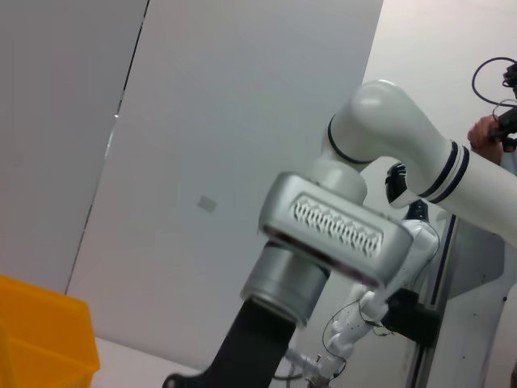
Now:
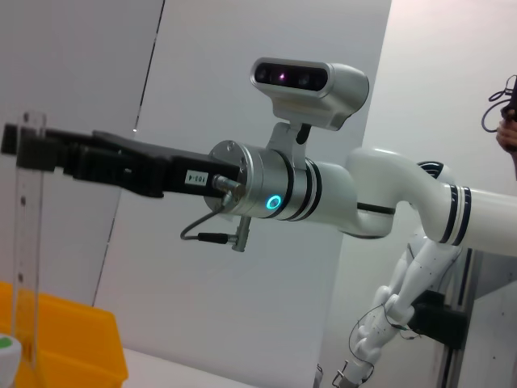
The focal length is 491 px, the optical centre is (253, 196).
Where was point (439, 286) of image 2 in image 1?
[413, 286]
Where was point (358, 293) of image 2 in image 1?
[333, 289]
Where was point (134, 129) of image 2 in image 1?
[116, 115]
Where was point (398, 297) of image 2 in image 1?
[373, 293]
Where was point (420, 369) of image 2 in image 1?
[391, 366]
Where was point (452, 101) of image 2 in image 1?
[435, 103]
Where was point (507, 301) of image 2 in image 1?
[479, 302]
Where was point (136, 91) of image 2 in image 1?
[120, 75]
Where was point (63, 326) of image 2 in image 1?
[34, 313]
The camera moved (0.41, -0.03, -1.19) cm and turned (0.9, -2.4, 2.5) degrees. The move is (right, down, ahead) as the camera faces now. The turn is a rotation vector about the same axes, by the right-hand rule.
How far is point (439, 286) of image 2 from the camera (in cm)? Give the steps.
Match in image 1: (413, 286)
Lens distortion: small
Corrected for the turn = (413, 286) rotated by (-0.9, 2.4, -2.5) degrees = (441, 288)
Shift in x = 441 − 439 = 2 px, too small to triangulate
Depth by eye ≈ 202.8 cm
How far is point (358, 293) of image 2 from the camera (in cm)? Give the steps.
Match in image 1: (333, 289)
Lens distortion: small
Corrected for the turn = (333, 289) rotated by (-0.9, 2.4, -2.5) degrees = (359, 294)
Shift in x = 359 − 358 = 1 px, too small to triangulate
Depth by eye ≈ 252.4 cm
